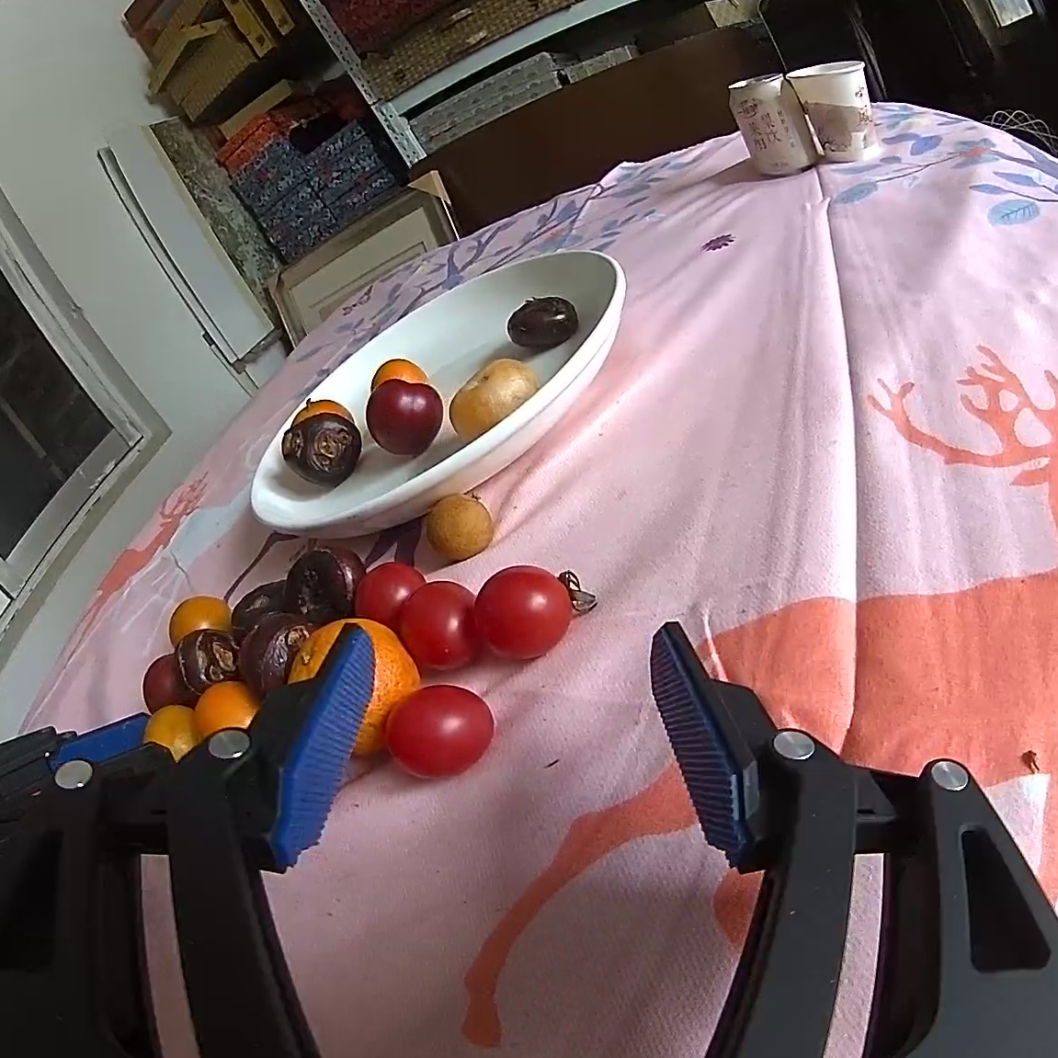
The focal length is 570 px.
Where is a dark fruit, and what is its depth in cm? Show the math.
Pixel: (324, 447)
Edge pixels: (305, 479), (337, 415)
Apparent span = √((337 − 305)² + (479 − 415)²) = 72 px
Actual span ≈ 4.2 cm
Depth = focal length × actual span / apparent span = 570 × 4.2 / 72 = 33.2 cm
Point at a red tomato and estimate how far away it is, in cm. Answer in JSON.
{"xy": [442, 729], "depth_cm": 14.5}
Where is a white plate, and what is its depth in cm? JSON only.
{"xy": [457, 330], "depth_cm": 41.1}
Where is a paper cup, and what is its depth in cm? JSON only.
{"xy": [835, 90], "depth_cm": 31.7}
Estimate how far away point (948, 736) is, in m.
0.089
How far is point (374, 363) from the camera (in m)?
0.422
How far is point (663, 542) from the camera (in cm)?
18.4
